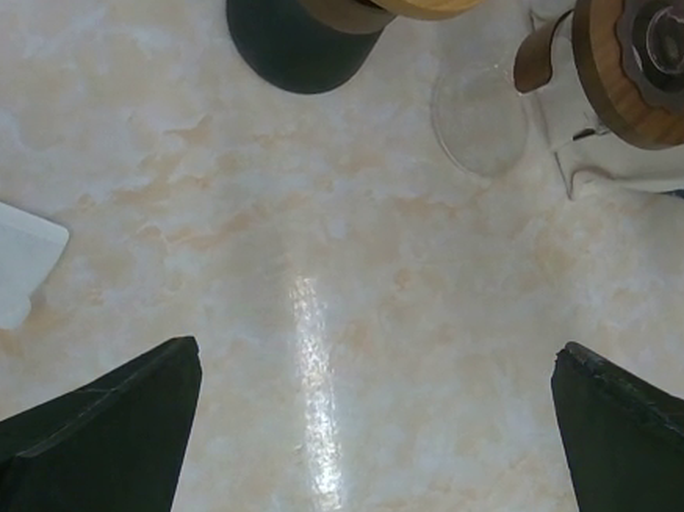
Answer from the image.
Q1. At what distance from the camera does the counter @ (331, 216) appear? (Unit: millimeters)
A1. 382 mm

